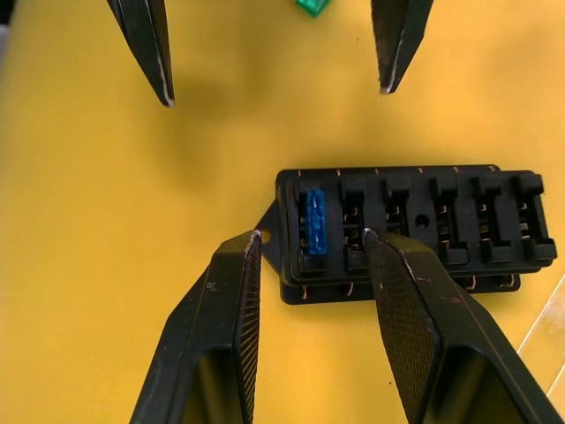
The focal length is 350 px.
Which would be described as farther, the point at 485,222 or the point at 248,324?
the point at 485,222

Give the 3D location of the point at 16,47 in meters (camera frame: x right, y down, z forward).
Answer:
(-0.118, -0.072, 0.148)

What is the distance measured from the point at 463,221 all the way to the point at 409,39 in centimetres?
6.4

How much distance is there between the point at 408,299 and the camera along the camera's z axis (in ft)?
0.22

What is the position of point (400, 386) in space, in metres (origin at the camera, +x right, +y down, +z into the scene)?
(0.025, 0.038, 0.075)

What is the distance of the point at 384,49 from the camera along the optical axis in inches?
4.32

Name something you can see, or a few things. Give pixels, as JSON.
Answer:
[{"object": "green fuse", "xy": [311, 6]}]

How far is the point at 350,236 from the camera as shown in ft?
0.41

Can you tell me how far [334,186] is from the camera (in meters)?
0.12

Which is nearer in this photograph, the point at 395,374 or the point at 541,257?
the point at 395,374

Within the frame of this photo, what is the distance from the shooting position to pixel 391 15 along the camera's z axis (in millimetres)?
105

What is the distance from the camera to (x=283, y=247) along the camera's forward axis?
0.12 m

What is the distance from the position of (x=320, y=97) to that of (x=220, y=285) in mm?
107

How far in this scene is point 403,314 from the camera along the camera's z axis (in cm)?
7.1

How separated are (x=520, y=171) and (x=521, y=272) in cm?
3.7

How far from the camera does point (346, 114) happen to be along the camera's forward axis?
5.84 inches

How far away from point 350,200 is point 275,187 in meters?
0.03
